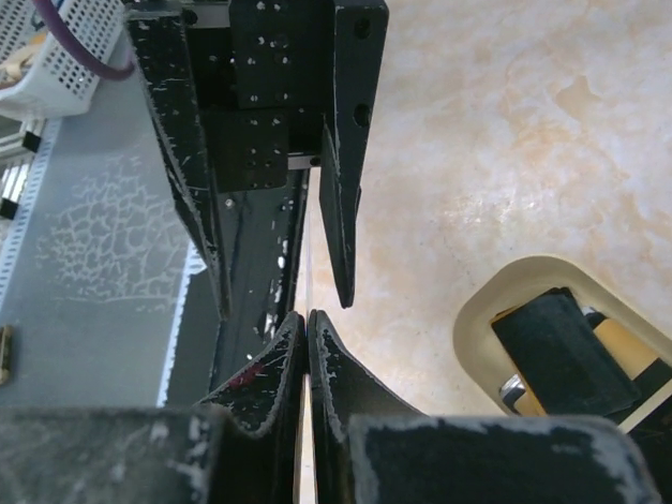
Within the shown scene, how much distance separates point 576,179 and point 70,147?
68.9 centimetres

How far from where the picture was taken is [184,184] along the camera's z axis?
0.601 feet

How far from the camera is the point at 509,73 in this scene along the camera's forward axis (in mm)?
413

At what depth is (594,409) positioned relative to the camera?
289 millimetres

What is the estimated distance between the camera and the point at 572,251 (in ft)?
1.12

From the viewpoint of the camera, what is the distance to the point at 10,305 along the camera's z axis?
62.5 cm

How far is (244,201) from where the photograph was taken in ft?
1.62

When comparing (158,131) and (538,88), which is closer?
(158,131)

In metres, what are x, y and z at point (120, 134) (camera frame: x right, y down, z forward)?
(-0.306, -0.166, 0.646)

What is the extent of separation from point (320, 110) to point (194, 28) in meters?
0.06

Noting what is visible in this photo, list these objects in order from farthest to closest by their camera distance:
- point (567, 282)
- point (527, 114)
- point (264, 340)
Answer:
1. point (264, 340)
2. point (527, 114)
3. point (567, 282)

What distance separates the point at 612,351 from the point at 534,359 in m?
0.05

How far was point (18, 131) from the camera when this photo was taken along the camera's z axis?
0.81 metres

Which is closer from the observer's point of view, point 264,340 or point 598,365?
point 598,365

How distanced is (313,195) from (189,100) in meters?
0.29

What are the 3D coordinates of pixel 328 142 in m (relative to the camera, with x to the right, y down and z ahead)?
(-0.004, -0.048, 0.202)

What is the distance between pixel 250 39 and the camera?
0.605 feet

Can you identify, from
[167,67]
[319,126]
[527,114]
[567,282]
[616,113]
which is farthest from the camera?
[527,114]

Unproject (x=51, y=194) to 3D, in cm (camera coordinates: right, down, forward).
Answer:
(-42.3, -8.5, 67.1)

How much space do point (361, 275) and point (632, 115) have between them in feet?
0.80

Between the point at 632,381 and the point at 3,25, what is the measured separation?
101.3cm

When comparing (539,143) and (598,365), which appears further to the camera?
(539,143)

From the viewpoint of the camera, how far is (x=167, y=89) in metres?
0.17
